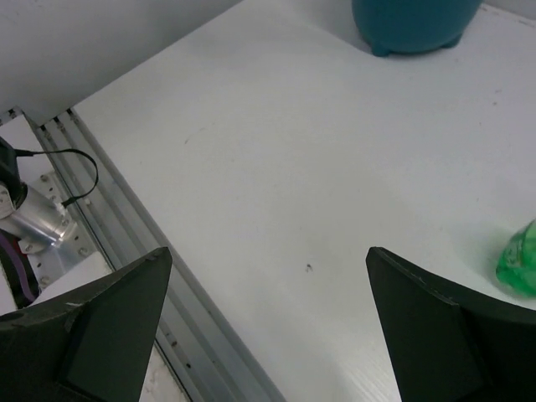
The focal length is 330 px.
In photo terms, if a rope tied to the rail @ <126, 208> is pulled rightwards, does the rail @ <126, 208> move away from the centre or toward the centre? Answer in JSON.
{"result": "toward the centre"}
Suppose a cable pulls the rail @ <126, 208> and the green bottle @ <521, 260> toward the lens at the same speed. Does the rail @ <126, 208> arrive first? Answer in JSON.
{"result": "no"}
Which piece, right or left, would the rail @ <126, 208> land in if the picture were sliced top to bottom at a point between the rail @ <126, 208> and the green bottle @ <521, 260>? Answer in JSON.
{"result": "left"}
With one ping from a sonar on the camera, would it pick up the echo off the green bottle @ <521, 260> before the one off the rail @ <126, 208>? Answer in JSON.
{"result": "yes"}
